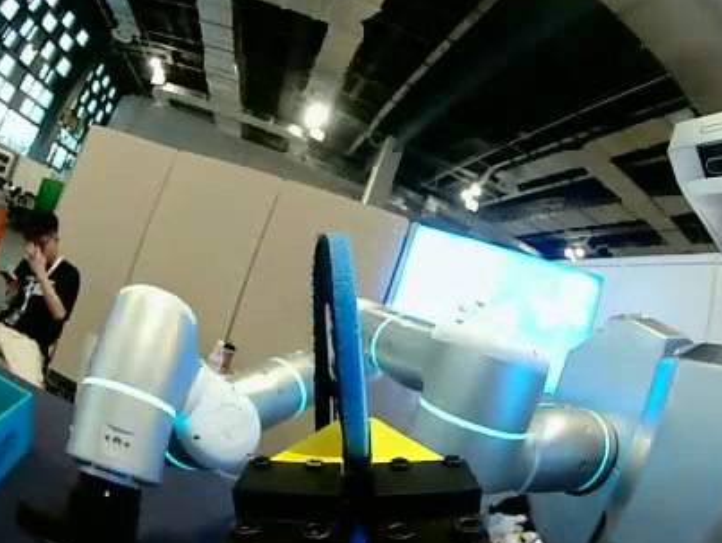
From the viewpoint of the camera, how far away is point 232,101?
21.861ft

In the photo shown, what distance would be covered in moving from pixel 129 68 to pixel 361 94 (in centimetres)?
516.7

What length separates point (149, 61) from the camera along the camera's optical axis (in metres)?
5.72

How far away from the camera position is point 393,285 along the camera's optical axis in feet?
6.97

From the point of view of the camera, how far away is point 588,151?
5103mm

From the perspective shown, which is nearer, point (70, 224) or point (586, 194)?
point (70, 224)

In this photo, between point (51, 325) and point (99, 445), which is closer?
point (99, 445)

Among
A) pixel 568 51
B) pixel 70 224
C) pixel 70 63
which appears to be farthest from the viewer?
pixel 70 63

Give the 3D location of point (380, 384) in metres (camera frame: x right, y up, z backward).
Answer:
(0.120, -0.687, -2.235)

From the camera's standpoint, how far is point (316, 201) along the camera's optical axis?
7.286ft

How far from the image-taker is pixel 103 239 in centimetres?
208.0

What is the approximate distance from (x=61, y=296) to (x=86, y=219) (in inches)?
27.91

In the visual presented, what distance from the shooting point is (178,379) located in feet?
1.03

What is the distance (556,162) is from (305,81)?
4577 millimetres

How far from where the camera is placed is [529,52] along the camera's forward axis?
3.98 meters

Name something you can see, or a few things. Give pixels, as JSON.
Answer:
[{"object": "insole", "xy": [341, 357]}]

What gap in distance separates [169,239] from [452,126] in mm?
5140

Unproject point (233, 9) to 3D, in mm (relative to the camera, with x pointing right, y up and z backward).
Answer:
(-1934, 3999, -4536)
